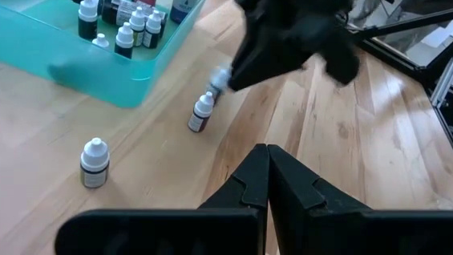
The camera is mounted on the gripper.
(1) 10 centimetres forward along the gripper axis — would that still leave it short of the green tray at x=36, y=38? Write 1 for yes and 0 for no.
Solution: 1
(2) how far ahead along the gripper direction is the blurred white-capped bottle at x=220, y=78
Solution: 17 centimetres
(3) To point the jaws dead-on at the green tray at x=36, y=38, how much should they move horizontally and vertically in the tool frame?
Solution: 19 centimetres left and 4 centimetres up
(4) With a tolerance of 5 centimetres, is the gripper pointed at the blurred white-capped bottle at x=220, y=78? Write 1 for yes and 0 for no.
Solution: 1
